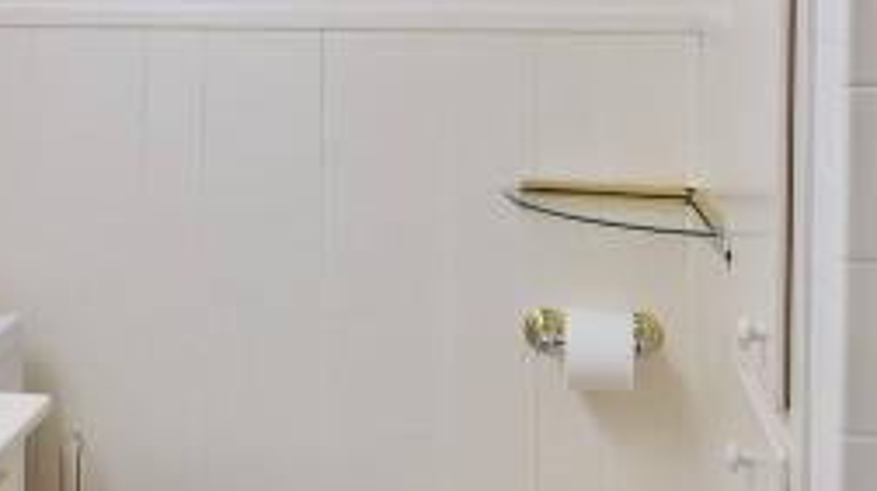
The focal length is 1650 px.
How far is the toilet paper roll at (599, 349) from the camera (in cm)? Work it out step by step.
Edge pixels: (597, 308), (597, 391)
Actual size ≈ 12.5 cm
Size in pixels = 391 - 308 = 83 px
Depth = focal length × actual size / size in pixels = 1650 × 12.5 / 83 = 248.5 cm
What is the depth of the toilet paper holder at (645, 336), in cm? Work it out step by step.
Edge pixels: (521, 332), (665, 336)
Actual size ≈ 22.5 cm
Size in pixels = √((665 - 521)² + (336 - 332)²) = 144 px
Depth = focal length × actual size / size in pixels = 1650 × 22.5 / 144 = 257.8 cm
